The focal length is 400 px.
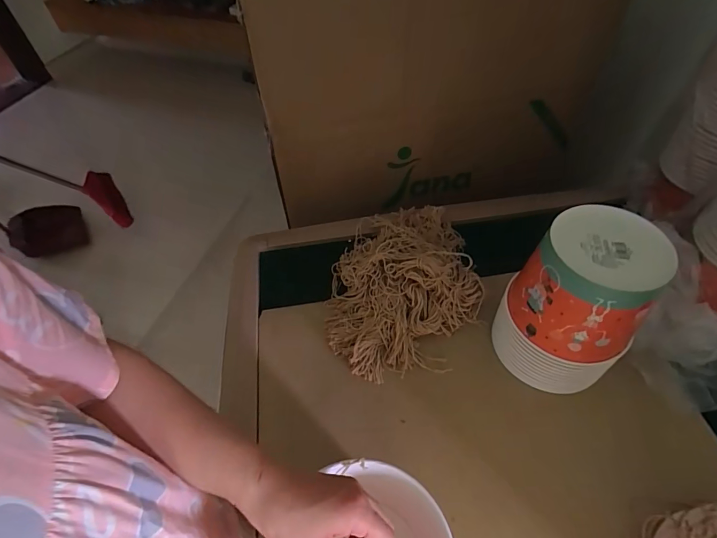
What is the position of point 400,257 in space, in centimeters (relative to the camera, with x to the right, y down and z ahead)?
(6.6, -1.8, 63.0)

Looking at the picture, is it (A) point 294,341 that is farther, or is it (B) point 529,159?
(B) point 529,159

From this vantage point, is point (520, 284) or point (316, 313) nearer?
point (520, 284)

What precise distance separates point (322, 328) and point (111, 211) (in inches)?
60.81

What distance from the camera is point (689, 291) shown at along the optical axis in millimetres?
539

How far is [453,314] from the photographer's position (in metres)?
0.616

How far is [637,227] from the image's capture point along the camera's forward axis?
17.64 inches

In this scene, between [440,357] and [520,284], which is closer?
[520,284]

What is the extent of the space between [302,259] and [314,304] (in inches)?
5.97

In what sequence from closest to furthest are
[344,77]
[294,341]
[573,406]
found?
[573,406], [294,341], [344,77]

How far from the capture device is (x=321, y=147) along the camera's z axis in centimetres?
79.4

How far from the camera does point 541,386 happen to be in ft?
1.816

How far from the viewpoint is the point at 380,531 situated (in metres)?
0.307

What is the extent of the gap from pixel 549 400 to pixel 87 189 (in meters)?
1.958

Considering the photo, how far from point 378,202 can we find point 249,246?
13.34 inches

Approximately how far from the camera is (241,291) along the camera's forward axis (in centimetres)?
76.3

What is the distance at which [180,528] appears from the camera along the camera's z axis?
29.4 centimetres

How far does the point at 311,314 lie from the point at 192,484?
1.150 ft

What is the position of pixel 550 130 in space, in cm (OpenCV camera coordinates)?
(41.8, -30.2, 86.0)

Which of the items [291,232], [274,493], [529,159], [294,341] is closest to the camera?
[274,493]

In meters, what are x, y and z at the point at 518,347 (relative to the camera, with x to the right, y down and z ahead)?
(0.215, 0.106, 0.533)

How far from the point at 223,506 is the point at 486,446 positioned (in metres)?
0.332

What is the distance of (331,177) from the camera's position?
874mm
